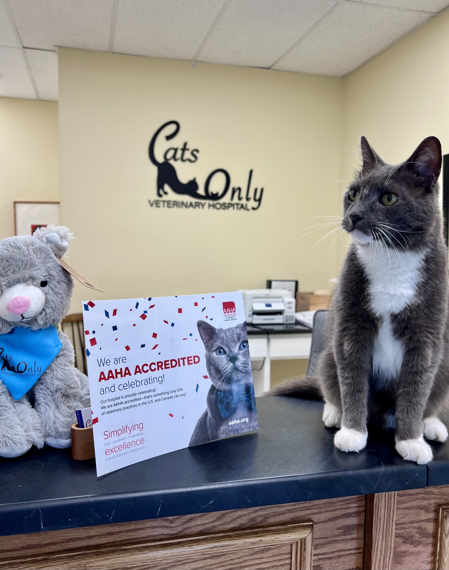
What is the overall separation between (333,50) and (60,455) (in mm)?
3296

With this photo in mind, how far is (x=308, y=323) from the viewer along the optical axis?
3146 mm

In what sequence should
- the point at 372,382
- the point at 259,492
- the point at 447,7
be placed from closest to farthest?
the point at 259,492 → the point at 372,382 → the point at 447,7

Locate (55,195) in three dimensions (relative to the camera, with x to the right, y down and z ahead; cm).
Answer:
(-173, -91, 436)

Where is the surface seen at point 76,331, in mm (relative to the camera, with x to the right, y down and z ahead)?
(-1139, 355, 3271)

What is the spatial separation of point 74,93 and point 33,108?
4.50 ft

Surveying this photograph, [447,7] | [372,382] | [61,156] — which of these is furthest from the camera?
[61,156]

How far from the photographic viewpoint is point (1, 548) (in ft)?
2.01

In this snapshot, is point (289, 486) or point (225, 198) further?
point (225, 198)

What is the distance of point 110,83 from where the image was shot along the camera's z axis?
10.4 ft

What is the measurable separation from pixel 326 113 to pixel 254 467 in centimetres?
358

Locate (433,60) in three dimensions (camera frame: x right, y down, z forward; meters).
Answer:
(1.29, -1.38, 2.62)

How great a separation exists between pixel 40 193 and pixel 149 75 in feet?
5.90

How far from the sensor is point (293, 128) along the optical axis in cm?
360

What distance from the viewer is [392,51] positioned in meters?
3.01

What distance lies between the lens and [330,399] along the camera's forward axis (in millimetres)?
860

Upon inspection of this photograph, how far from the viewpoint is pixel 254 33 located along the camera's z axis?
283 cm

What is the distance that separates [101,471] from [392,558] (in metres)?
0.54

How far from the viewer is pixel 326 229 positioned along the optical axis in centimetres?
380

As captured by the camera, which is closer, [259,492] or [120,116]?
[259,492]

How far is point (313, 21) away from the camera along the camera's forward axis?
2662mm

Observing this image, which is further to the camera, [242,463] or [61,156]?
[61,156]

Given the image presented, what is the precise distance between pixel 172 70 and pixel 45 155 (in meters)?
1.78
